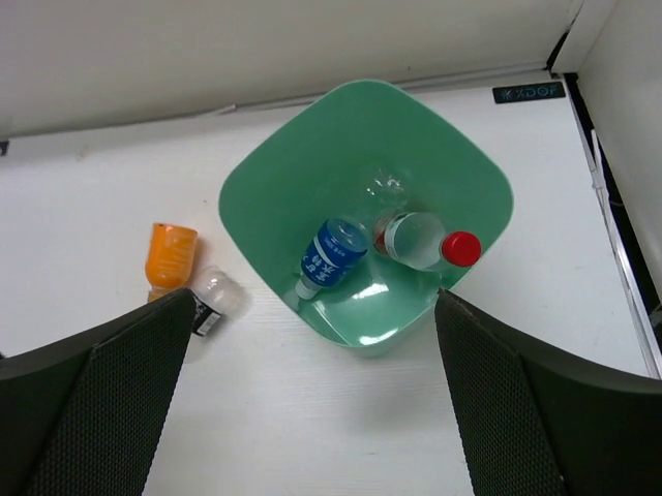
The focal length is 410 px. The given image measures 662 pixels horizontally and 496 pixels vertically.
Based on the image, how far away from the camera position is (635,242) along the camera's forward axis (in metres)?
0.565

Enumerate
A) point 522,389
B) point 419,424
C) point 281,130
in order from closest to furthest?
point 522,389 < point 281,130 < point 419,424

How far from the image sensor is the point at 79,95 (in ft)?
2.209

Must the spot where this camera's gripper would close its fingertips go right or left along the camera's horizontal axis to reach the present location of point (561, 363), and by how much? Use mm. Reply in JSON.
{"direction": "right", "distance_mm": 54}

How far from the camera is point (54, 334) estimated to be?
61.7cm

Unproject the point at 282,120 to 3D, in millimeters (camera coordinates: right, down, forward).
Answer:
(-83, -228, 689)

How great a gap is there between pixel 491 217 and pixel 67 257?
25.53 inches

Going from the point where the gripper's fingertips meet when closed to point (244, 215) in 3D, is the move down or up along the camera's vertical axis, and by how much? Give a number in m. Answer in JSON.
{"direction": "up", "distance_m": 0.053}

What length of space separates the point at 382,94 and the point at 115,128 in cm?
57.3

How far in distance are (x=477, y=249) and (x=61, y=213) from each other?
2.239 feet

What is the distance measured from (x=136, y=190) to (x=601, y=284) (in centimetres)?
72.3

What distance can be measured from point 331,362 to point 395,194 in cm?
24.0

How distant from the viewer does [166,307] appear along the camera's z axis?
0.125 meters

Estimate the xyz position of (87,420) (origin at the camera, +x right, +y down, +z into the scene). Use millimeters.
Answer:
(-52, 35, 85)

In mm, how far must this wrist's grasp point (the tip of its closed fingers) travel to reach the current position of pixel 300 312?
422

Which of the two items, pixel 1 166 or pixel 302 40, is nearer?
pixel 302 40

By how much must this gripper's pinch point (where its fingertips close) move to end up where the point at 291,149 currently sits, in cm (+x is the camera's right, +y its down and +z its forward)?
(-3.3, -11.8, 24.3)

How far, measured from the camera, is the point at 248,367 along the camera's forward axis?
56.1 cm

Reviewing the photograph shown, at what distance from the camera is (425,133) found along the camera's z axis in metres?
0.385

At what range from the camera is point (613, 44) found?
0.587m

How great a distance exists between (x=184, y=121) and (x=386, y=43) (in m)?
0.370

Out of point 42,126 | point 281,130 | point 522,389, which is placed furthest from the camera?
point 42,126

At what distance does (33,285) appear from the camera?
0.649m

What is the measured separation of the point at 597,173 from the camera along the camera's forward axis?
597mm

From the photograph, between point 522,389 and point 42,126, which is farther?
point 42,126

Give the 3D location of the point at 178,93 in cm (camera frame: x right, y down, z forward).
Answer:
(-26.0, -27.4, 68.5)

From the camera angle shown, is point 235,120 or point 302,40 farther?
point 235,120
